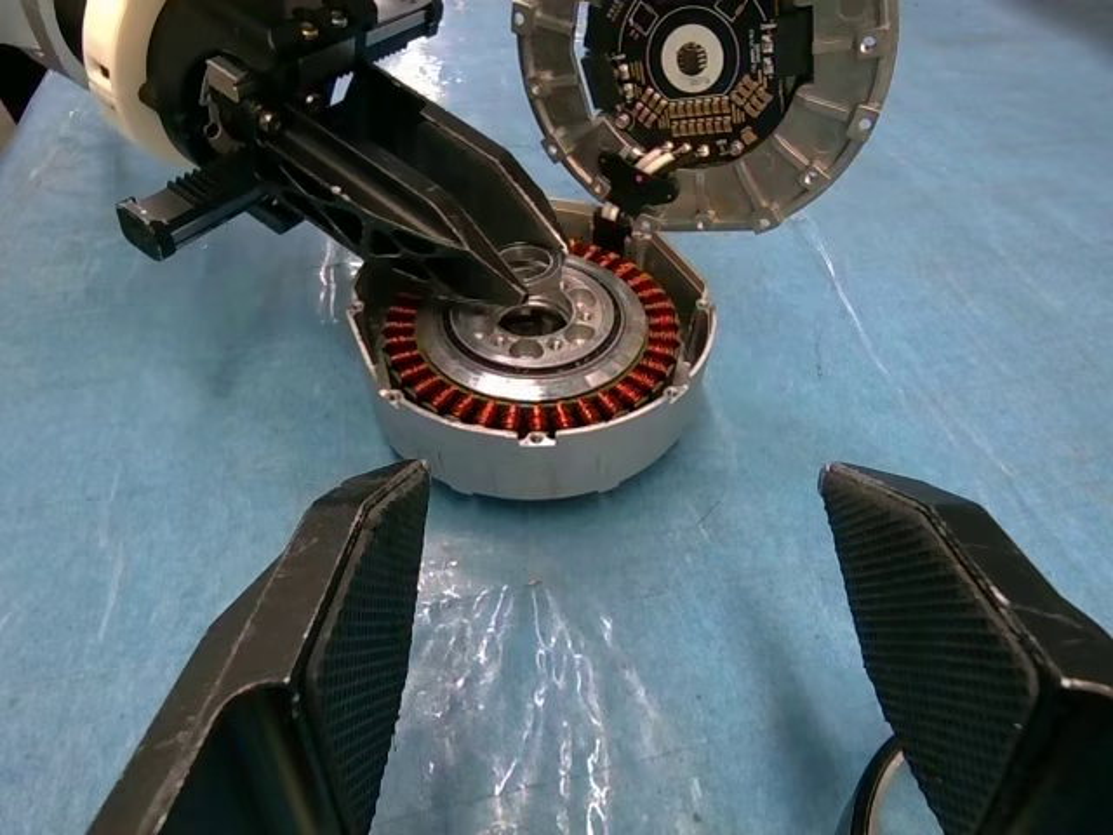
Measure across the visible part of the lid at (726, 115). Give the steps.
Actual span: about 8.6 cm
Opposite edges: (536, 115), (879, 115)
Span in pixels = 879 - 536 = 343 px
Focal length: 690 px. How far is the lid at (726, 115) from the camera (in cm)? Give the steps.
Distance from the camera = focal length * actual span / span in pixels = 690 * 8.6 / 343 = 17.3 cm
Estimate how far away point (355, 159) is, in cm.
15.6
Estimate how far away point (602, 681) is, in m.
0.14
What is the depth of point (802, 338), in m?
0.21
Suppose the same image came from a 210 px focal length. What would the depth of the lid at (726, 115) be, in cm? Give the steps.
Distance from the camera = focal length * actual span / span in pixels = 210 * 8.6 / 343 = 5.3 cm
